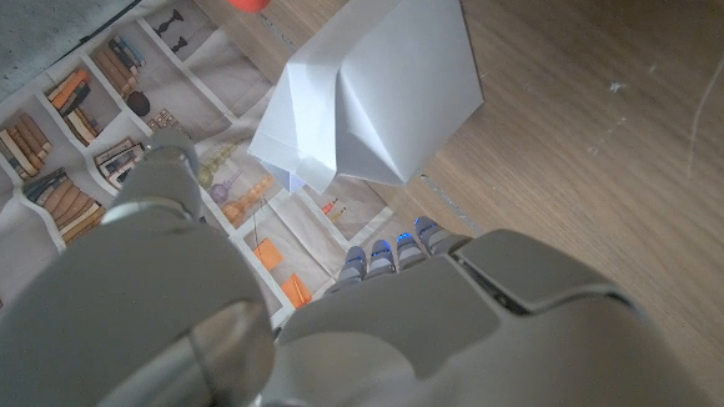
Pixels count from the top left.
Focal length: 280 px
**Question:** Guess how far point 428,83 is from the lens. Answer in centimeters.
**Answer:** 15.6

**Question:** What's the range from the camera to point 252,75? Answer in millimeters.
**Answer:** 691

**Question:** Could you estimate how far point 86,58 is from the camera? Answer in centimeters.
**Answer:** 72.0

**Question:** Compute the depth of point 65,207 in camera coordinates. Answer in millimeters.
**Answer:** 638

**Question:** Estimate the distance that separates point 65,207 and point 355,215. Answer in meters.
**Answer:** 0.663

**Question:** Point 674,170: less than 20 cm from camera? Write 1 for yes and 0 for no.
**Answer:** 1

